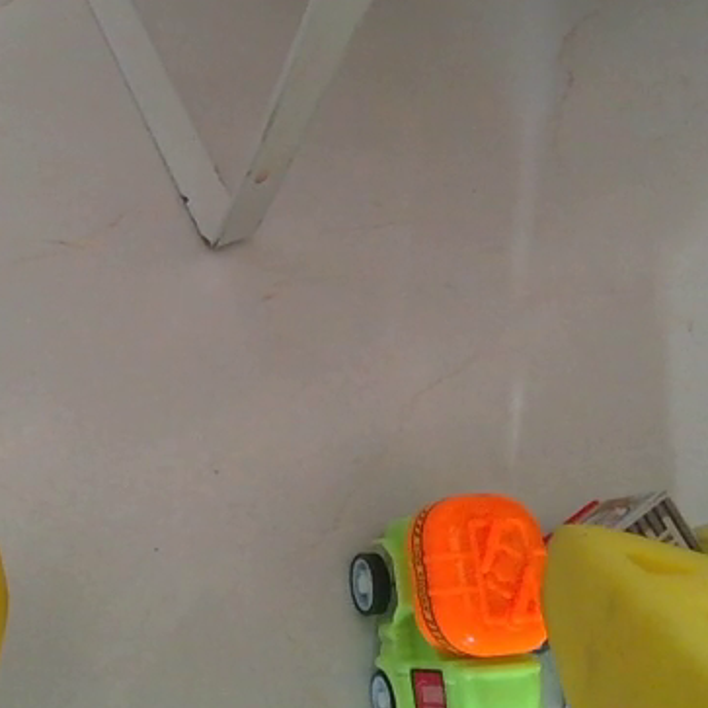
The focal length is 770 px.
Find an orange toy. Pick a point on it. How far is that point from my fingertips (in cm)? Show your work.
Where the fingertips would meet: pixel (273, 567), depth ≈ 9.4 cm
Orange toy: pixel (474, 545), depth ≈ 14.4 cm
Forward = object depth - fingertip depth = 14.4 - 9.4 = 5.0 cm
Right of the fingertips ≈ 3.9 cm
Down from the fingertips ≈ 1.5 cm
Straight-line distance = √(forward² + right² + down²) = √(5.0² + 3.9² + 1.5²) = 6.5 cm
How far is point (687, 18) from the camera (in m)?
0.29
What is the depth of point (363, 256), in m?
0.21
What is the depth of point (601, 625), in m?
0.08
